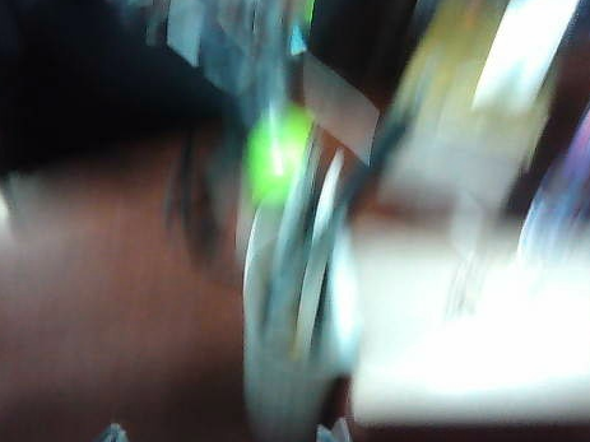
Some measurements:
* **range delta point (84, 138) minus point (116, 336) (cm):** -21
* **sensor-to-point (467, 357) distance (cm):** 28
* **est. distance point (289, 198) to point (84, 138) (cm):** 16
